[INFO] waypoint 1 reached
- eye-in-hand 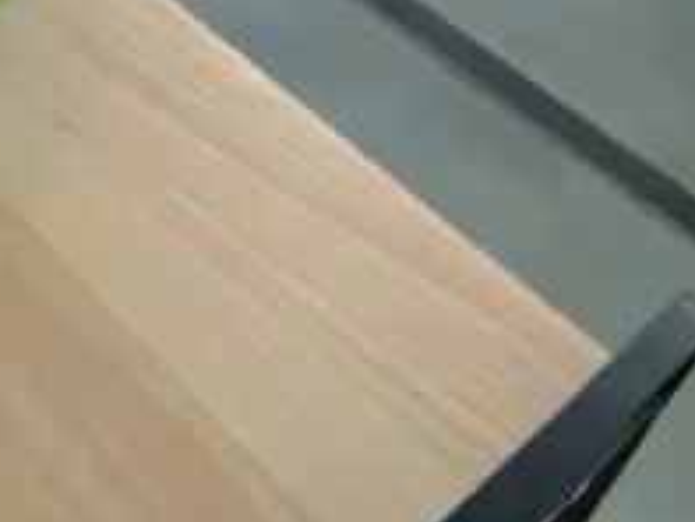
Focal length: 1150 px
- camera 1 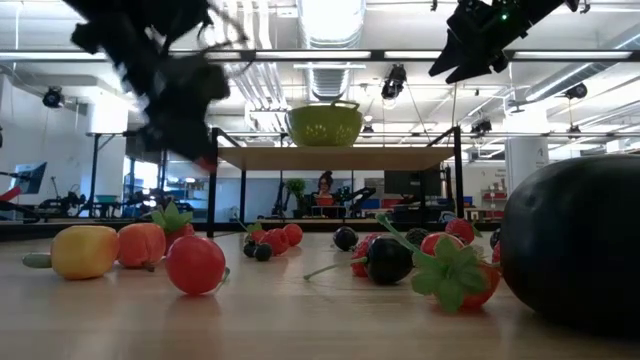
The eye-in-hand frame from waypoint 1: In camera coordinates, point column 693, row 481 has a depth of 149.3 centimeters.
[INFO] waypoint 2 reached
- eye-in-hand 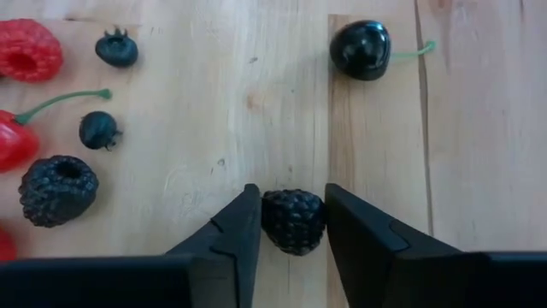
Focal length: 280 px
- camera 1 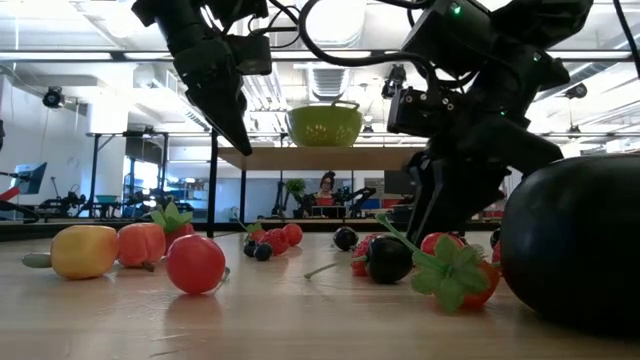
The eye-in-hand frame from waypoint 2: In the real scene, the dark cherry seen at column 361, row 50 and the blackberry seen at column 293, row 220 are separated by 7.1 centimeters, point to point.
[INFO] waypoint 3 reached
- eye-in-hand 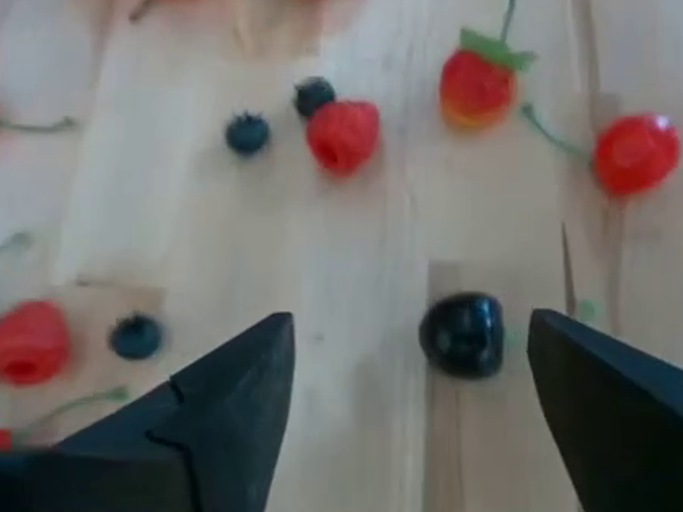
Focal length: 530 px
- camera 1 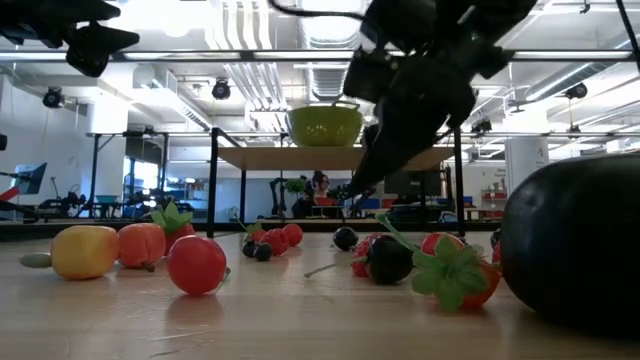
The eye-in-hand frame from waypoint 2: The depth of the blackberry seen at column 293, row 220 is 9.7 centimeters.
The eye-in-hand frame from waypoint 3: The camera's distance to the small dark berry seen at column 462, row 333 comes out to 14.7 centimeters.
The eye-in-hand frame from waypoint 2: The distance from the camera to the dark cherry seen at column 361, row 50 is 11.0 centimeters.
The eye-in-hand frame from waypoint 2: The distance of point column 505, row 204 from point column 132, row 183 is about 15.9 centimeters.
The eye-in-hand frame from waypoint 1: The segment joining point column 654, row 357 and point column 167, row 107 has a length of 15.0 centimeters.
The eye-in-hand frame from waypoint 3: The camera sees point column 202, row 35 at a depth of 21.2 centimeters.
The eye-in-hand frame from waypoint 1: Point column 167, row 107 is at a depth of 32.3 centimeters.
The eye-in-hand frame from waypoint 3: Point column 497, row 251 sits 17.0 centimeters from the camera.
